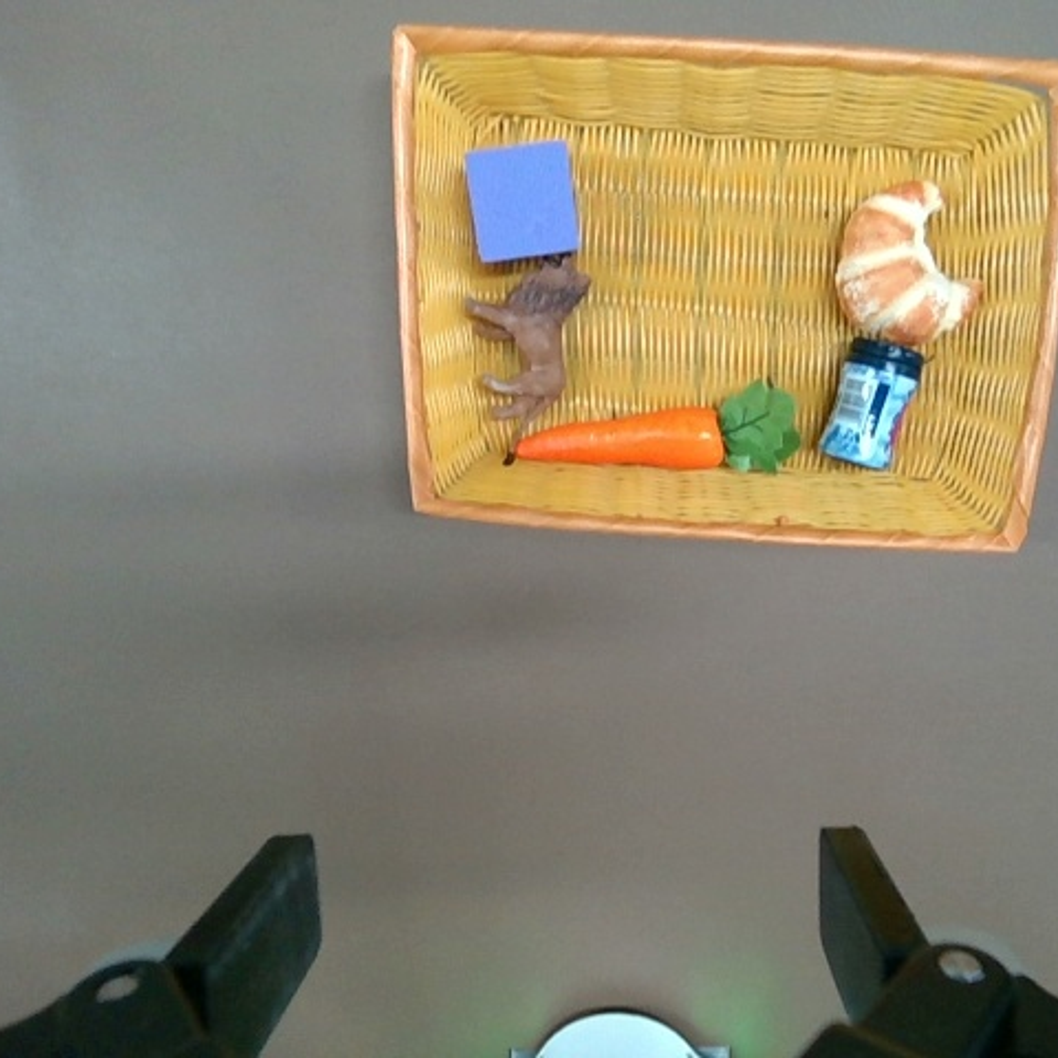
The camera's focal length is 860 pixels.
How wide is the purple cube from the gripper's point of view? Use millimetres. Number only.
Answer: 59
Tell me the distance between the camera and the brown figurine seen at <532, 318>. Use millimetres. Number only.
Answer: 543
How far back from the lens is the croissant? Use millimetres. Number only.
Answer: 521
